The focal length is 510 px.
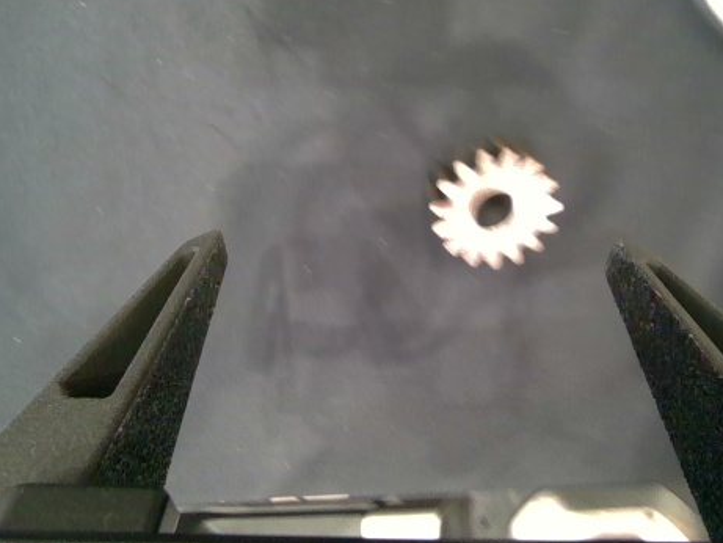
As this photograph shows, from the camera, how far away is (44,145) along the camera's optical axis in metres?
0.183

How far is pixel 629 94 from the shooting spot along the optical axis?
0.175 m

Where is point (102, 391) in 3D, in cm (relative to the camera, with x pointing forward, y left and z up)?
(8.4, 4.2, -2.0)

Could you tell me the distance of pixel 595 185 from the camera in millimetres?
192

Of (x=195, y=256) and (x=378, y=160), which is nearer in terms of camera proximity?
(x=195, y=256)

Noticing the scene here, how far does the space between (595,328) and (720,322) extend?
0.138m

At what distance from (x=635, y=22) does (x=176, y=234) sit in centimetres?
18.0

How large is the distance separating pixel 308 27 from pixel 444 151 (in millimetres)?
63

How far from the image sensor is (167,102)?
17.6 centimetres

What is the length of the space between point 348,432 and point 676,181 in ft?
0.606

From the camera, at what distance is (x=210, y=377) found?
23.8 cm

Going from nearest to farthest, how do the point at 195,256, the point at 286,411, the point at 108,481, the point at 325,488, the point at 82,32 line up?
the point at 108,481, the point at 195,256, the point at 82,32, the point at 286,411, the point at 325,488

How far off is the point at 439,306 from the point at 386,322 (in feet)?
0.080

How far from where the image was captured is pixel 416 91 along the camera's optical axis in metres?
0.174

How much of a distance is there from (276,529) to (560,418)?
0.698ft

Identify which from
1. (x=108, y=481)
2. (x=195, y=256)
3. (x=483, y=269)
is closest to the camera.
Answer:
(x=108, y=481)

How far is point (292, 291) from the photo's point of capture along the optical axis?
0.215 metres

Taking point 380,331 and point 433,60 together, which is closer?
point 433,60

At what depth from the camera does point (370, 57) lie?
6.65 inches

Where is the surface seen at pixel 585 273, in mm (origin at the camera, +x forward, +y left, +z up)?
(212, -95, -1)

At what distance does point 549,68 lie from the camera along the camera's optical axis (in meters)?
0.170

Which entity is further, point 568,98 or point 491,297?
point 491,297

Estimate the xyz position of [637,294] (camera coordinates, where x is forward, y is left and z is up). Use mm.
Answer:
(110, -61, -5)
